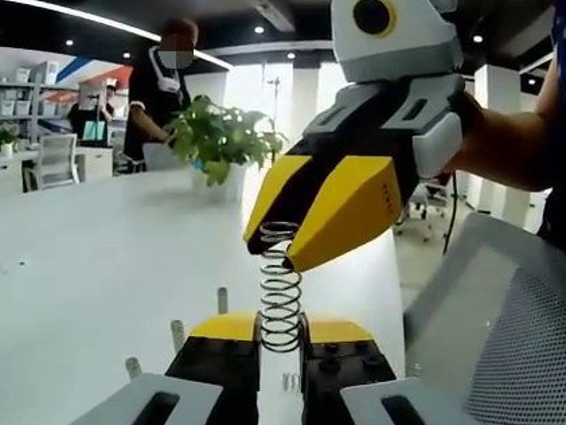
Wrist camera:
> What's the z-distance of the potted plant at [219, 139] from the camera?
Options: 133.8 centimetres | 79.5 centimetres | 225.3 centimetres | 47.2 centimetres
79.5 centimetres
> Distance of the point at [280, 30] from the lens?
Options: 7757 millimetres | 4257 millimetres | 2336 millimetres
4257 millimetres
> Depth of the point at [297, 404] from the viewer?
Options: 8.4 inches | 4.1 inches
8.4 inches
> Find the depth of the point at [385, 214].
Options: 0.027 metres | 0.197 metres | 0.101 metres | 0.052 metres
0.101 metres
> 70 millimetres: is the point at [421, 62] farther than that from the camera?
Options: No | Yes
Yes
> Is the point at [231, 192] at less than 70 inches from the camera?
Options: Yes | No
Yes
